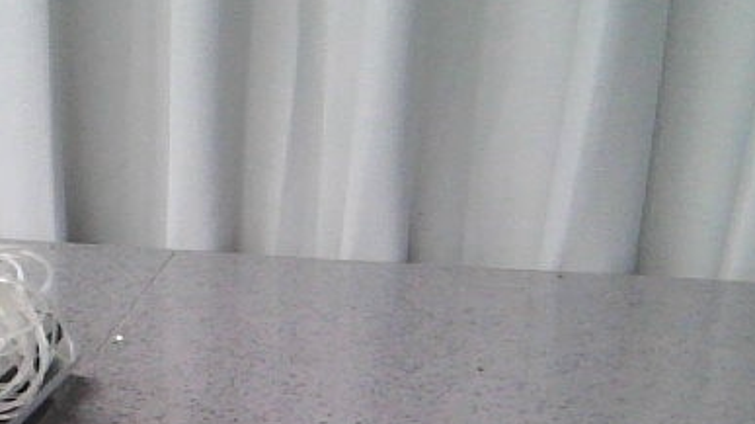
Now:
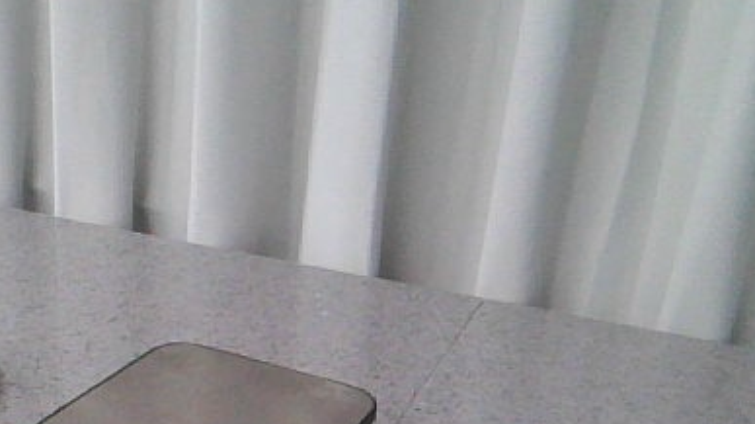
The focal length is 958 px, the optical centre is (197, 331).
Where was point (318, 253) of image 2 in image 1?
[0, 226]
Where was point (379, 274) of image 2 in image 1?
[68, 241]
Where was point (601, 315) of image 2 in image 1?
[289, 255]
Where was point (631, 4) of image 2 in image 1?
out of view
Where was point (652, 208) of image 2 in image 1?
[320, 141]
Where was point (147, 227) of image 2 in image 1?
out of view
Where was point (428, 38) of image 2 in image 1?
out of view
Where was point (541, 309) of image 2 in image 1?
[232, 254]
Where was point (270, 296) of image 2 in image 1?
out of view
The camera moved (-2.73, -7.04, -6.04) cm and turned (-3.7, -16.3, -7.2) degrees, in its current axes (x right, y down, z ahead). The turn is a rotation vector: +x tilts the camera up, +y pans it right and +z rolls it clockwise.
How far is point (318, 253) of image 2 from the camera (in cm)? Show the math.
Match in image 1: (0, 226)
Lens distortion: small
With the camera's turn undone = (0, 226) rotated by (3.7, 16.3, 7.2) degrees = (293, 158)
Parallax in y = 158 - 253 = -95 px
Pixels from centre = 158 - 331 = -173 px
Depth = (focal length · move down - pixels from centre · move ahead) / parallax = (958 · (-7.04) - (-173) · (-6.04)) / (-95) = (-6744.32 - 1044.92) / (-95) = -7789.24 / (-95) = 82.0 cm
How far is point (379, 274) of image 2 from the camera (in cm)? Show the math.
Match in image 1: (68, 241)
Lens distortion: small
With the camera's turn undone = (68, 241) rotated by (3.7, 16.3, 7.2) degrees = (358, 179)
Parallax in y = 179 - 274 = -95 px
Pixels from centre = 179 - 331 = -152 px
Depth = (focal length · move down - pixels from centre · move ahead) / parallax = (958 · (-7.04) - (-152) · (-6.04)) / (-95) = (-6744.32 - 918.08) / (-95) = -7662.4 / (-95) = 80.7 cm
